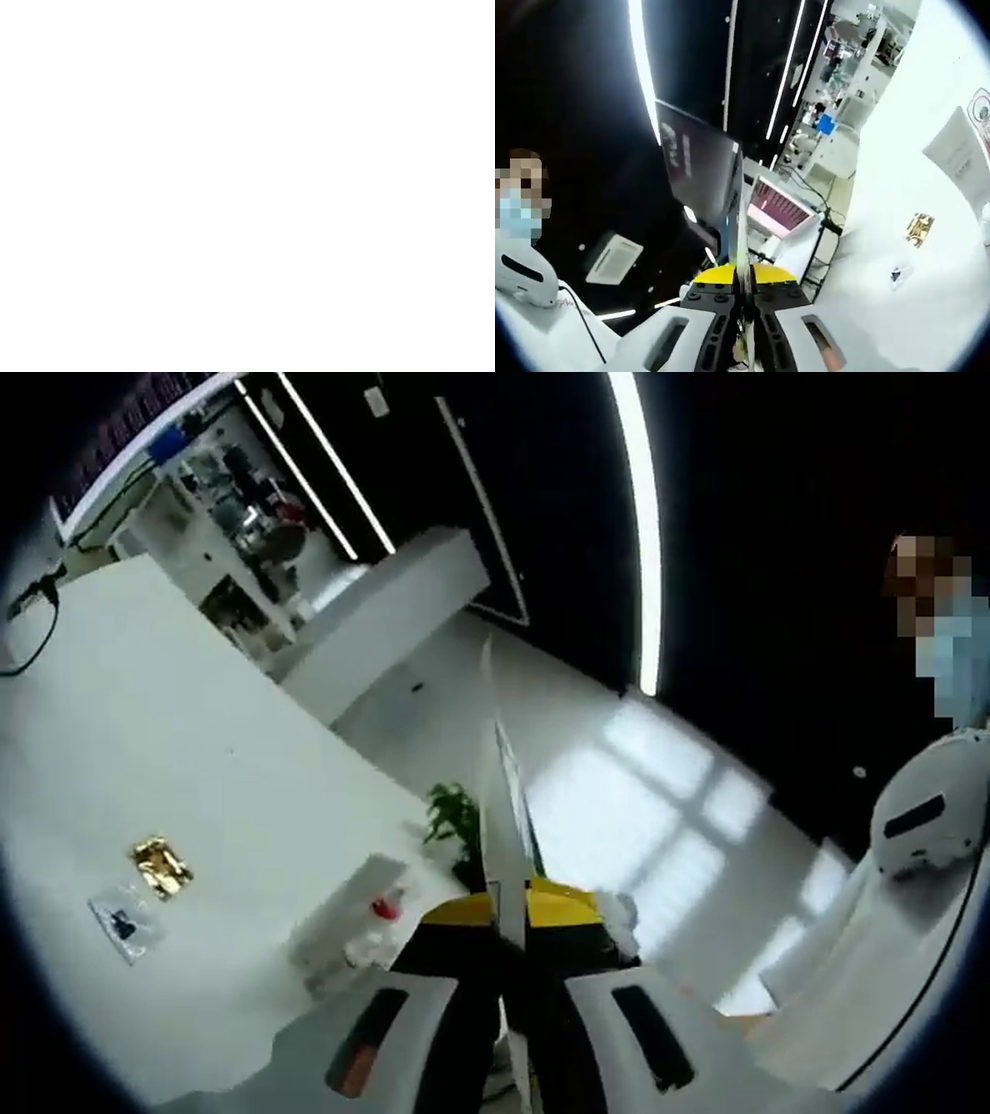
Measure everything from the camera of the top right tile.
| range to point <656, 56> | 5 ft |
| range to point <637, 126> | 6 ft |
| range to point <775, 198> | 2 ft |
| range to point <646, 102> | 5 ft |
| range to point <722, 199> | 2 ft |
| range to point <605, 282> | 6 ft |
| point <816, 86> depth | 16 ft |
